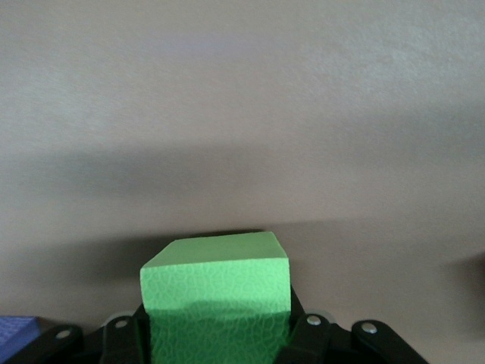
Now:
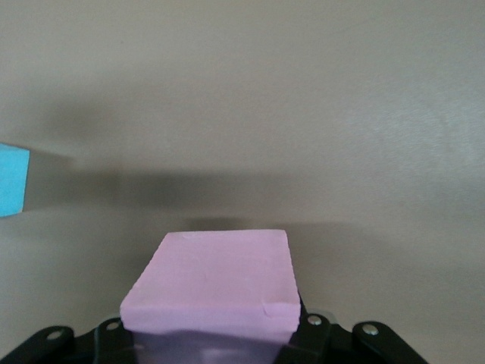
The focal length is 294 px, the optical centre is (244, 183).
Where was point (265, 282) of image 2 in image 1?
moved
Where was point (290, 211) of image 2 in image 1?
[318, 26]
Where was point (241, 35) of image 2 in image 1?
out of view
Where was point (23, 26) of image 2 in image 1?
out of view
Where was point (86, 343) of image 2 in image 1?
on the gripper
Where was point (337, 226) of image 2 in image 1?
[386, 36]
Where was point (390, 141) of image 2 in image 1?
out of view
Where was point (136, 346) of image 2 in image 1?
on the gripper
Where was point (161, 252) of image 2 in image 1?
moved
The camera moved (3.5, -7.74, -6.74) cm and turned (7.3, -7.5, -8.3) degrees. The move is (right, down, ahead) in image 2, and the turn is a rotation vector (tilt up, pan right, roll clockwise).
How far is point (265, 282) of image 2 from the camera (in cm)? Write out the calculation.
Match in image 1: it moved, so can't triangulate
Estimated depth ≈ 11.3 cm
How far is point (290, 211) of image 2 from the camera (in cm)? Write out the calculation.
Match in image 1: (318, 26)
Lens distortion: small
Without the rotation = (318, 26) rotated by (-7.3, 7.5, 8.3) degrees = (374, 80)
Parallax in y = 80 - 211 = -131 px
Pixels from centre = 80 - 183 = -103 px
Depth = (focal length · move down - pixels from centre · move ahead) / parallax = (294 · (-7.74) - (-103) · (-6.74)) / (-131) = (-2275.56 - 694.22) / (-131) = -2969.78 / (-131) = 22.7 cm
